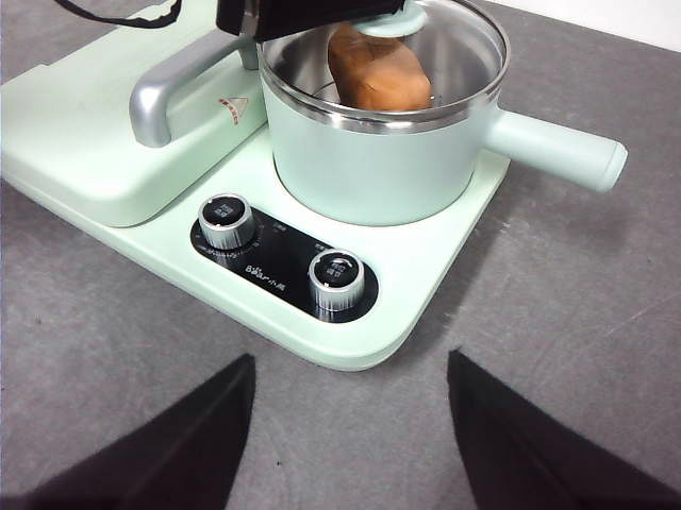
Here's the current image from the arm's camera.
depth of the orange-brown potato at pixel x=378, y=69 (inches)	11.9
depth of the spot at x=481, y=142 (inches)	12.1
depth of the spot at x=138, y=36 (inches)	16.6
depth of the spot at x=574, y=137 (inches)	11.4
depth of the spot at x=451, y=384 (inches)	4.5
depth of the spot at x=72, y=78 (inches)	14.9
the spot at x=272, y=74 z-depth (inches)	11.0
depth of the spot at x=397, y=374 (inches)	12.7
